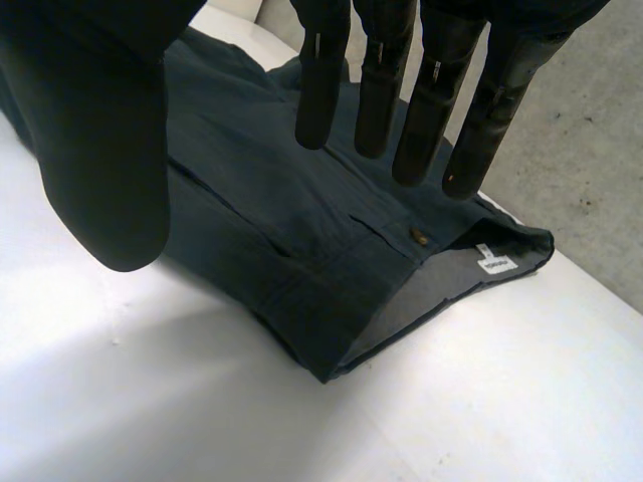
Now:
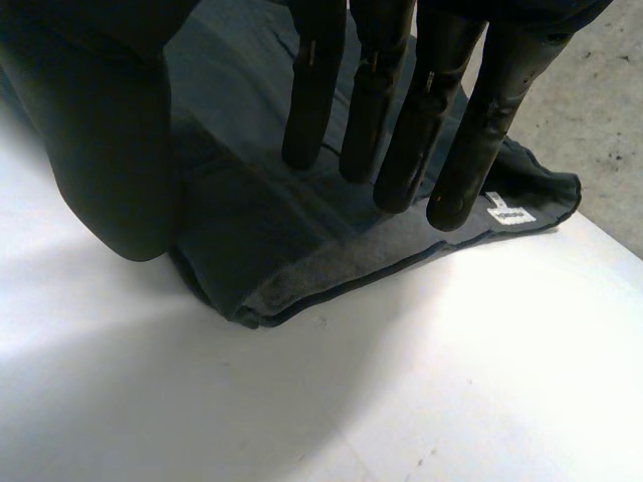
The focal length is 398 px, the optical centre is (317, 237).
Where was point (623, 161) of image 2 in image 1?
[592, 206]
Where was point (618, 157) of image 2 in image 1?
[588, 202]
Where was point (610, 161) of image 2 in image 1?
[581, 205]
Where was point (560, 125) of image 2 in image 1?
[537, 173]
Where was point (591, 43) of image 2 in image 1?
[560, 106]
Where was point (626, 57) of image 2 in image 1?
[590, 119]
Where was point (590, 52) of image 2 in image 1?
[559, 113]
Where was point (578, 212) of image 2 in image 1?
[554, 254]
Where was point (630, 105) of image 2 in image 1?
[595, 159]
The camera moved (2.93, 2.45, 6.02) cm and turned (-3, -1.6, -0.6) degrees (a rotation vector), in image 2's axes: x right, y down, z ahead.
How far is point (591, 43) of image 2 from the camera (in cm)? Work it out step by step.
Same point in image 1: (560, 106)
Lens distortion: small
Without the rotation = (560, 106) rotated by (3, 1.6, 0.6) degrees = (582, 83)
Shift in y = 83 - 43 = 40 px
Pixels from centre = 83 - 237 = -154 px
Depth = (focal length * move down - pixels from centre * move ahead) / shift = (398 * 2.45 - (-154) * 6.02) / 40 = (975.1 - (-927.08)) / 40 = 1902.18 / 40 = 47.6 cm
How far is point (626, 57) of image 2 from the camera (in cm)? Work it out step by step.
Same point in image 1: (590, 119)
Lens distortion: small
Without the rotation = (590, 119) rotated by (3, 1.6, 0.6) degrees = (613, 96)
Shift in y = 96 - 57 = 39 px
Pixels from centre = 96 - 237 = -141 px
Depth = (focal length * move down - pixels from centre * move ahead) / shift = (398 * 2.45 - (-141) * 6.02) / 39 = (975.1 - (-848.82)) / 39 = 1823.92 / 39 = 46.8 cm
